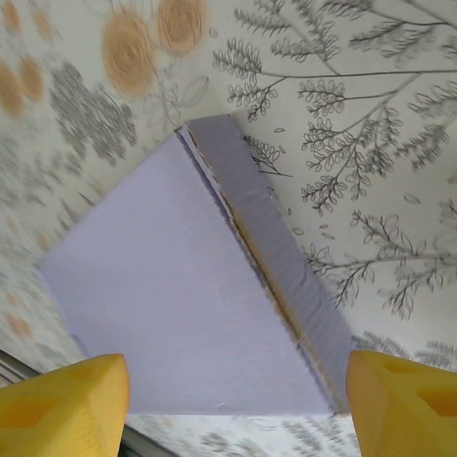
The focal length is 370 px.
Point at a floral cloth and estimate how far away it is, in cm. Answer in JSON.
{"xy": [386, 113], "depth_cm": 12.8}
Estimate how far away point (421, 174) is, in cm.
12.8
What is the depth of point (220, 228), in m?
0.15
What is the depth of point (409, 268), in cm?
14.2
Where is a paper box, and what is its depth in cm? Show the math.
Position in the image: (185, 276)
Opposite edges: (126, 178), (255, 414)
Span in the image = sqrt((255 - 126)^2 + (414 - 178)^2) = 269 px
Physical span ≈ 12.8 cm
Depth = focal length * physical span / span in the image = 370 * 12.8 / 269 = 17.6 cm
